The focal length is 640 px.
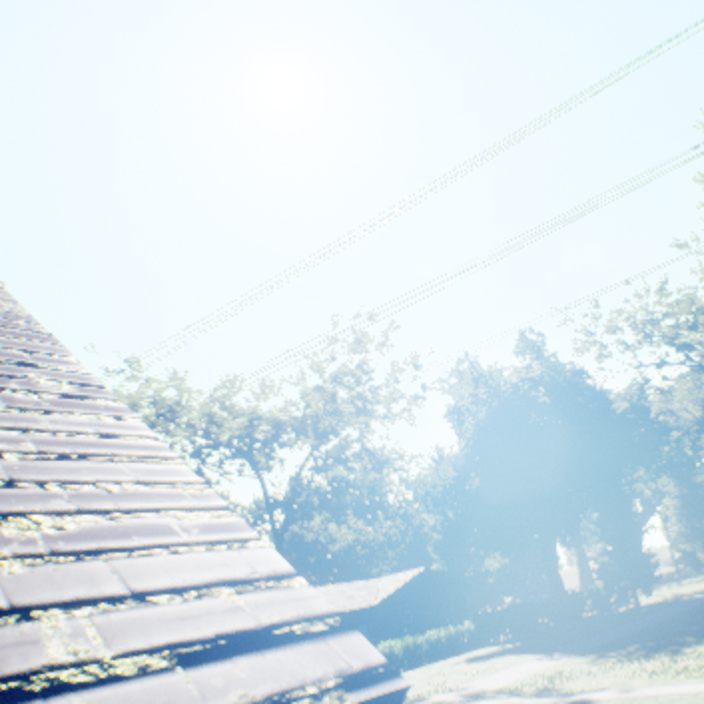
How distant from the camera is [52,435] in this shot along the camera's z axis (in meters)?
4.01

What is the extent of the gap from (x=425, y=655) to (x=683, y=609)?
61.0 feet

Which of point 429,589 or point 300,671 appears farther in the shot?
point 429,589

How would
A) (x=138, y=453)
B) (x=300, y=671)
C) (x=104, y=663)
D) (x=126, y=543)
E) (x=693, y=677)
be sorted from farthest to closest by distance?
(x=693, y=677) > (x=138, y=453) > (x=126, y=543) > (x=300, y=671) > (x=104, y=663)

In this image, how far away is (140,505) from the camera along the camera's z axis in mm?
3431

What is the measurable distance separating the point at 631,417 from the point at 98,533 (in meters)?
57.6

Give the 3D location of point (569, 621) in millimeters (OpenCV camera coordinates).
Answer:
(19141, 23550, 52401)

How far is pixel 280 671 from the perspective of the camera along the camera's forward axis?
2.40m

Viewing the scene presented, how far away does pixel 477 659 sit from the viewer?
126 feet

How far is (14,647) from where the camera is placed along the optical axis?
2223 millimetres

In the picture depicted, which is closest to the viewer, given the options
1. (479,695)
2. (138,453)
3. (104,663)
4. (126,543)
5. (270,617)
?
(104,663)

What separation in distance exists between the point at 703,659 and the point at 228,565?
2471cm

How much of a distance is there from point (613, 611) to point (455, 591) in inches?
566

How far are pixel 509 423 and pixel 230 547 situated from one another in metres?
55.4

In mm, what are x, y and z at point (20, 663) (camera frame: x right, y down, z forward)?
(-989, 970, 2160)

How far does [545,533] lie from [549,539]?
65cm

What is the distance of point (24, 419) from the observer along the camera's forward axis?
414 centimetres

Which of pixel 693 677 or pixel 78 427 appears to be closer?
pixel 78 427

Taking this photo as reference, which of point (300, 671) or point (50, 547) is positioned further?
point (50, 547)

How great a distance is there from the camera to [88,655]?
89.0 inches

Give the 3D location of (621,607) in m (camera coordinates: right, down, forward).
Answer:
(25.78, 24.40, 56.42)

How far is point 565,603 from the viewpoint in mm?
53950

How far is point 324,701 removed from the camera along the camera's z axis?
2292 mm
